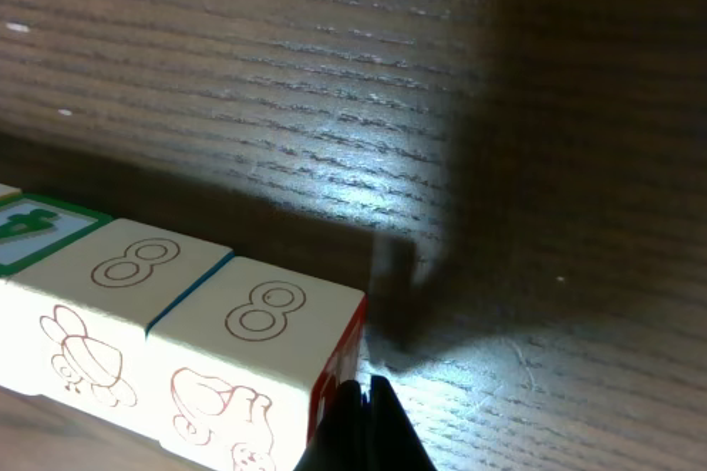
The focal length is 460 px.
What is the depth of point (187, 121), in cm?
8.9
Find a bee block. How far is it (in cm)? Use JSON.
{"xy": [253, 343], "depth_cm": 8.3}
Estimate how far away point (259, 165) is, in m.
0.09
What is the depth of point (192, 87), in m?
0.09
